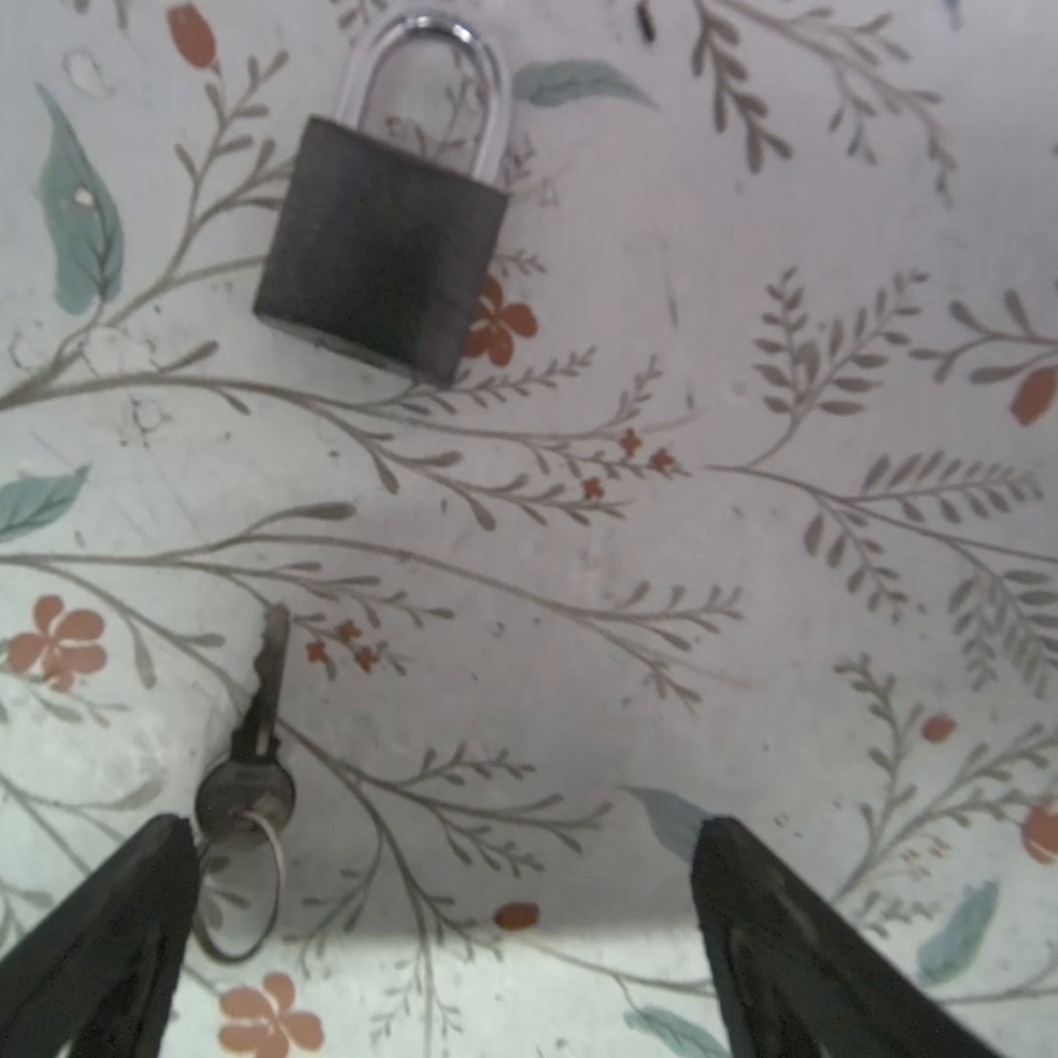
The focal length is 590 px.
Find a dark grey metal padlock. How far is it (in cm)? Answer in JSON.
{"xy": [378, 258], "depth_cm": 8.7}
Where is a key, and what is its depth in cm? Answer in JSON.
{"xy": [249, 784], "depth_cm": 10.2}
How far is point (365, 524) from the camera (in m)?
0.10
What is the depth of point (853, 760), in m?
0.11
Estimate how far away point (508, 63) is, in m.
0.10
